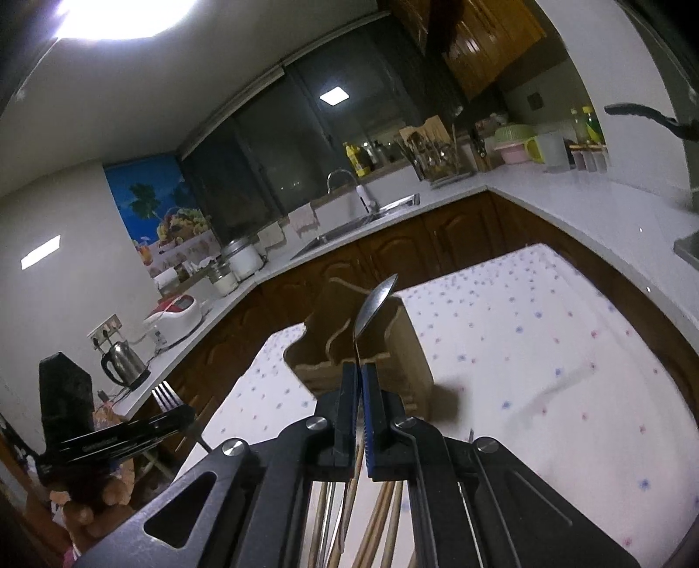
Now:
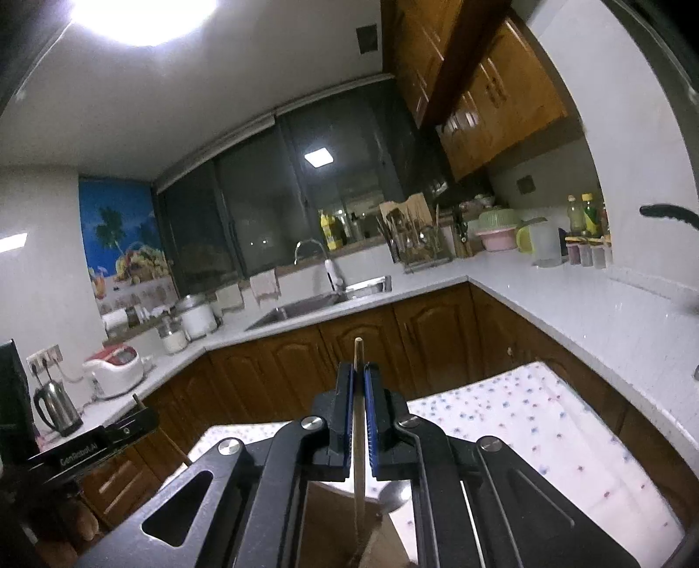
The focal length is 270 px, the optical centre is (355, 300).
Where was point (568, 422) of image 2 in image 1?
[562, 283]
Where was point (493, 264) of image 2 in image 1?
[510, 174]
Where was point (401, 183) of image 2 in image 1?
[418, 109]
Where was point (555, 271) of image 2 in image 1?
[565, 176]
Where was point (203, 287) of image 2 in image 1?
[244, 233]
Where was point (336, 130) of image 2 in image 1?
[346, 69]
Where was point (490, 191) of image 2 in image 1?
[505, 109]
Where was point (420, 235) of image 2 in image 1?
[441, 153]
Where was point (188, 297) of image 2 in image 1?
[232, 243]
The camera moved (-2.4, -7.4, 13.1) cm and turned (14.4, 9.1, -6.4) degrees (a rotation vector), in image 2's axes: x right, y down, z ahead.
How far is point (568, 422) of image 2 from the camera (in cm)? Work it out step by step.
Same point in image 1: (562, 283)
Lens distortion: too large to triangulate
Depth ≈ 26.3 cm
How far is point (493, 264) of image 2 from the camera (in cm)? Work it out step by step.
Same point in image 1: (510, 174)
Lens distortion: too large to triangulate
Depth ≈ 109.1 cm
